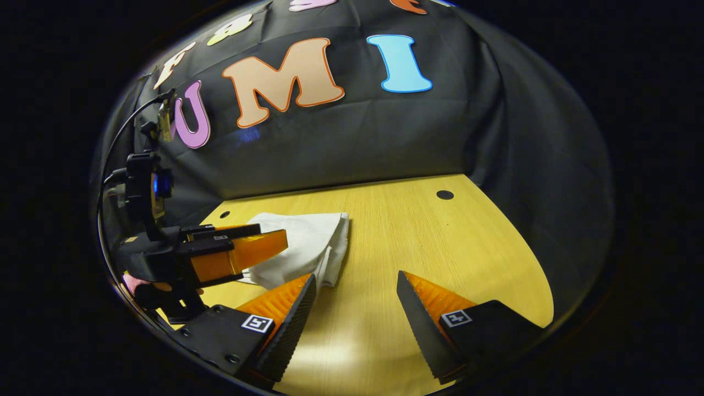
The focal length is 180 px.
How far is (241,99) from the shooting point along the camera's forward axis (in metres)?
0.412

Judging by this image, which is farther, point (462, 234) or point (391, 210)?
point (391, 210)

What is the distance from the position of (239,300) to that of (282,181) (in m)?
0.518

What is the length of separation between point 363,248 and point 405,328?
222 mm

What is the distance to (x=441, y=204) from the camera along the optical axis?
462mm

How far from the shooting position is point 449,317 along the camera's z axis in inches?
2.60

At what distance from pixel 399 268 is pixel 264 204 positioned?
61.2 centimetres

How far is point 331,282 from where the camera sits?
0.299 metres

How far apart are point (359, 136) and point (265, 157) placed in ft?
1.171

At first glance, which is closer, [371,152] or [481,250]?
[481,250]

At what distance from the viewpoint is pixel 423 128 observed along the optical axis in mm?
495

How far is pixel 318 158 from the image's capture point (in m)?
0.593

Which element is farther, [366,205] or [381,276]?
[366,205]

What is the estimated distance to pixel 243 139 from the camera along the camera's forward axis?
1.726 ft

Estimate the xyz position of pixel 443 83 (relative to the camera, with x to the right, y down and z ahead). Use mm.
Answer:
(292, -436, 385)

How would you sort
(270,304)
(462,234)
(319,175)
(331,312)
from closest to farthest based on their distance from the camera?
(270,304)
(331,312)
(462,234)
(319,175)

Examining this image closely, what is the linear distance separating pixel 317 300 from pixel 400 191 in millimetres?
441

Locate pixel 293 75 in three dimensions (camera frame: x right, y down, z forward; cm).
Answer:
(-18.7, -46.0, 39.2)

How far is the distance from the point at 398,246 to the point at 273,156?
544 millimetres

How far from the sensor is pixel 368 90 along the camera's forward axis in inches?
17.34

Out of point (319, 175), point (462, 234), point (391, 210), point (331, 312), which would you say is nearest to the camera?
point (331, 312)

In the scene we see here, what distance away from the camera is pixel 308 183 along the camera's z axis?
667 millimetres

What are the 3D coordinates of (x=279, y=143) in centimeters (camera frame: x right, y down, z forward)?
(-25.9, -23.8, 55.2)
